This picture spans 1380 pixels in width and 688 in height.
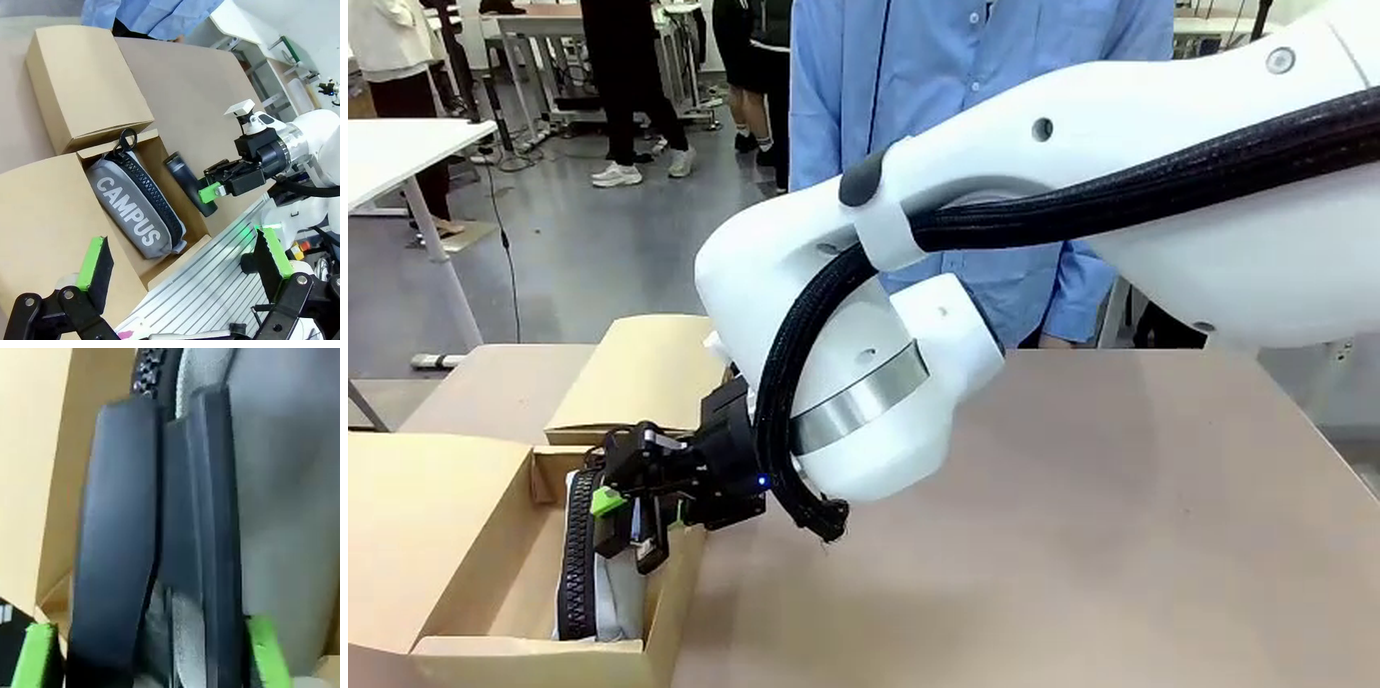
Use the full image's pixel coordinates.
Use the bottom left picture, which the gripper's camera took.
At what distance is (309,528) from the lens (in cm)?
21.8

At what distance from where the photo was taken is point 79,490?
0.965 feet

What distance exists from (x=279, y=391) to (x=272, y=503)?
0.147ft

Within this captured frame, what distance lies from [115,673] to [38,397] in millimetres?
190

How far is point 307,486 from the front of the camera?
0.213m

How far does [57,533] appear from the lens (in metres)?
0.299

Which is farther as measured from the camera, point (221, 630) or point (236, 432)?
point (236, 432)

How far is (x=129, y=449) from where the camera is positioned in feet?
0.407

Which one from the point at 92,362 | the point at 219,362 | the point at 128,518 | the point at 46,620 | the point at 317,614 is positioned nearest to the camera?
the point at 128,518

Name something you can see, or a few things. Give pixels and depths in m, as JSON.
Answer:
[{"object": "black stapler", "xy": [153, 594], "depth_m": 0.128}]

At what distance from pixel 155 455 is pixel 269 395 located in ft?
0.287

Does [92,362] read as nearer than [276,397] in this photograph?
No

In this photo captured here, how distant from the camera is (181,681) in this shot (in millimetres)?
217

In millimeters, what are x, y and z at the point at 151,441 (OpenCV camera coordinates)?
(-4, -18, 123)

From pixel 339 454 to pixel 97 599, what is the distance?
0.446 ft

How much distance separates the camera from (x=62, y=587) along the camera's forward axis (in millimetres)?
314

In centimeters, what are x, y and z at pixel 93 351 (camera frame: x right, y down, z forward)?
(-3.9, -8.8, 26.2)

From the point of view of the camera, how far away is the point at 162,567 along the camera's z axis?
12.7 centimetres
